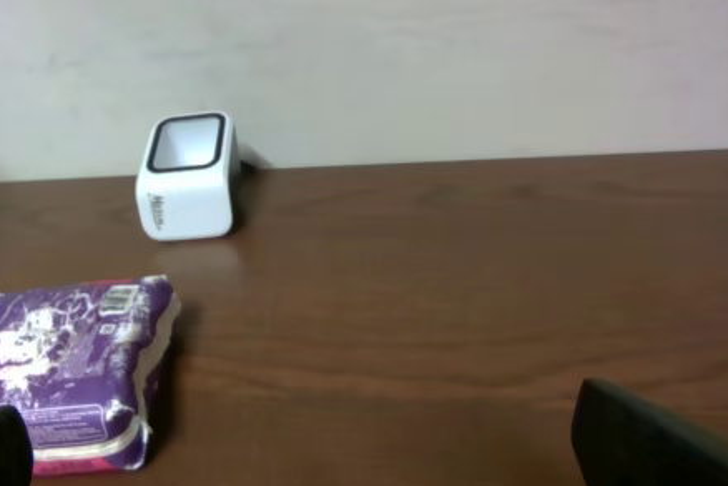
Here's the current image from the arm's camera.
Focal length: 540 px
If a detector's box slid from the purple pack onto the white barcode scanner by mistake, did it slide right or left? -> Right.
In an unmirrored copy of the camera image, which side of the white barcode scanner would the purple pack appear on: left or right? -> Left.
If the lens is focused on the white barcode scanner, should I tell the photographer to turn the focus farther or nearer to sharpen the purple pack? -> Nearer.
